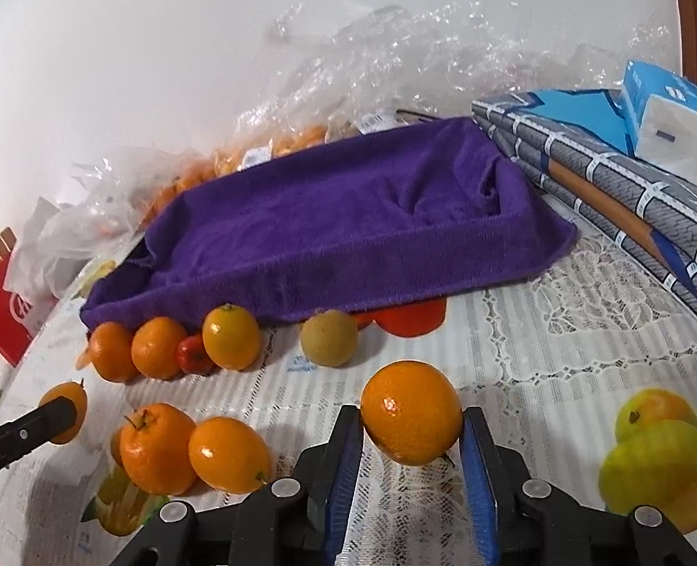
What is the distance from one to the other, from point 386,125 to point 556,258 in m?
0.267

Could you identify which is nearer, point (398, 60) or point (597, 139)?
point (597, 139)

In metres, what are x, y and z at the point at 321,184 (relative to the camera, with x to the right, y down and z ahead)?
(-0.029, -0.098, 0.364)

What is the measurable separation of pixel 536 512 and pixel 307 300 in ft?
0.537

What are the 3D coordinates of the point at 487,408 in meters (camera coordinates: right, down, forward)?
(0.055, 0.050, 0.137)

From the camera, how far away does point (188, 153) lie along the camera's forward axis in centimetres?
52.0

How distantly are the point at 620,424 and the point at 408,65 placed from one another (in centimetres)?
45.3

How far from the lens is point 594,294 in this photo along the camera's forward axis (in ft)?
0.535

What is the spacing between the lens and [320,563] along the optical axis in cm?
5.8

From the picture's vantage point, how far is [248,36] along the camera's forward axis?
450 millimetres

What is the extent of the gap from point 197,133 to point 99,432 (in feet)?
1.614

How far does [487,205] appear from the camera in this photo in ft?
0.704

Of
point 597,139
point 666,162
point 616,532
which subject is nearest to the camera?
point 616,532

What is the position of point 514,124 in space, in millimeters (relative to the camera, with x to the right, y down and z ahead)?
(121, -126, 250)

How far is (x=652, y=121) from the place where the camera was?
18.0cm

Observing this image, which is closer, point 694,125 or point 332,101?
point 694,125

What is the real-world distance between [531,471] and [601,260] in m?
0.133

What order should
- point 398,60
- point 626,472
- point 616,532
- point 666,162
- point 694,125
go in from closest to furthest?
point 616,532 → point 626,472 → point 694,125 → point 666,162 → point 398,60

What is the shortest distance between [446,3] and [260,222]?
38.0 centimetres

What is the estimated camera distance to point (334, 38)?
43.5 centimetres

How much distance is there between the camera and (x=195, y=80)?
495 mm

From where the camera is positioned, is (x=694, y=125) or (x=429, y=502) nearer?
(x=429, y=502)

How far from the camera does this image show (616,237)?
7.01 inches
